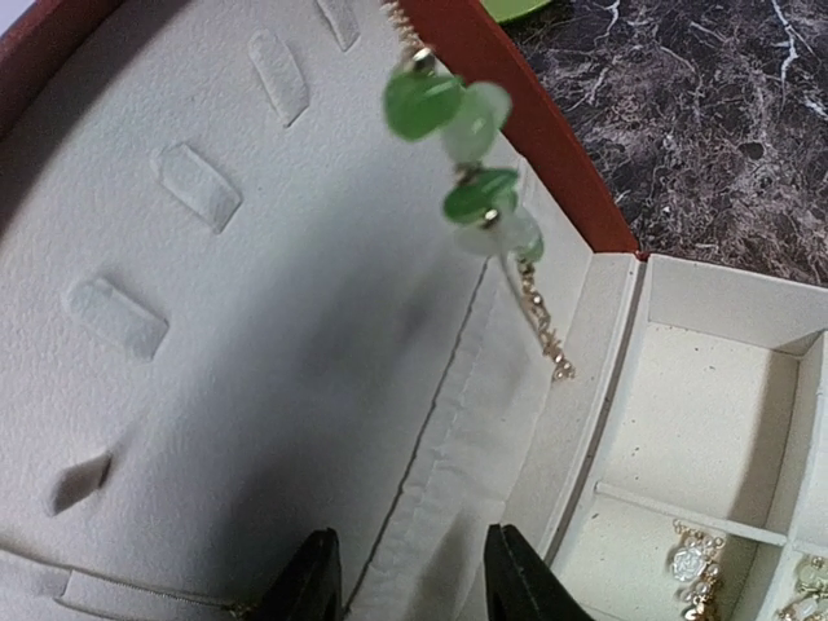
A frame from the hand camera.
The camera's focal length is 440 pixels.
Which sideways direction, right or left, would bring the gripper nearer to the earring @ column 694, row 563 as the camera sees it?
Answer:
right
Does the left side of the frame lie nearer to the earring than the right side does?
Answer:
no
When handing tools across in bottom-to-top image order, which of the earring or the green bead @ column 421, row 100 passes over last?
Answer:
the green bead
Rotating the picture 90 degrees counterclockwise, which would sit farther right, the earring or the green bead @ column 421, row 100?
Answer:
the earring
